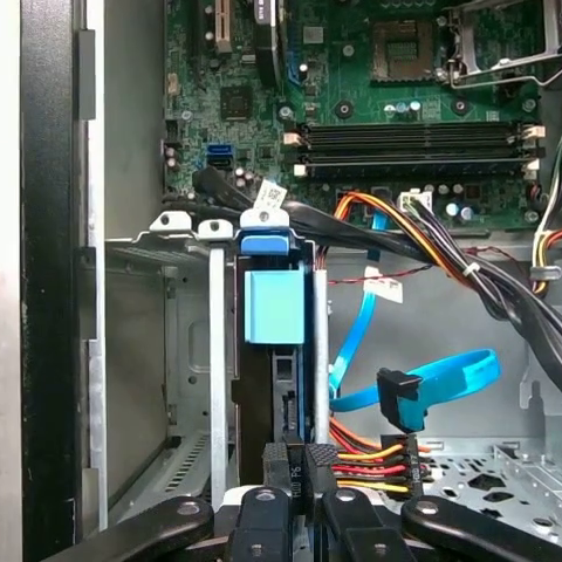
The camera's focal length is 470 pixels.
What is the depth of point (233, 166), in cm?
30.8
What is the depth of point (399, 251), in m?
0.250
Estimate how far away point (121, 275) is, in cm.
24.2
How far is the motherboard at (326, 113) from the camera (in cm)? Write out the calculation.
Physical size ≈ 24.3 cm
Edges: (166, 110), (538, 117)
Size in the image = √((538 - 166)² + (117 - 110)²) = 372 px
Distance = focal length × physical size / size in the image = 470 × 24.3 / 372 = 30.7 cm
